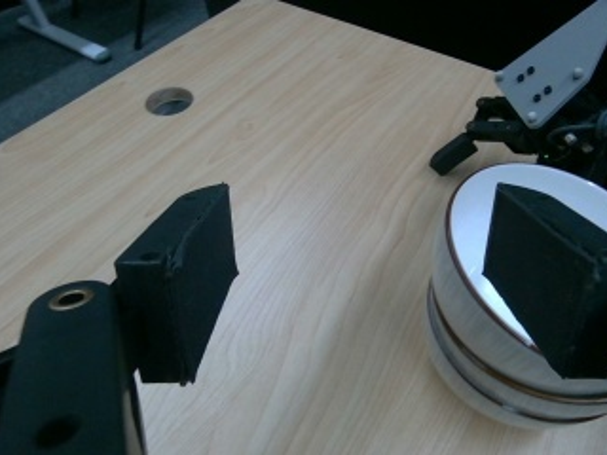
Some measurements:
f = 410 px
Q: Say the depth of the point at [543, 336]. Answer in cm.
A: approximately 8.0cm
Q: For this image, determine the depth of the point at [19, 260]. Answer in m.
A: approximately 0.333m
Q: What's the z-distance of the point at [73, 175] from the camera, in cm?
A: approximately 38.7cm
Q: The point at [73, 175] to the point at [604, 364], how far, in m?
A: approximately 0.416m
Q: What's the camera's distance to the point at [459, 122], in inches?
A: approximately 16.3in
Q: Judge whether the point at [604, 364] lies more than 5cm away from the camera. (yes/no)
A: yes
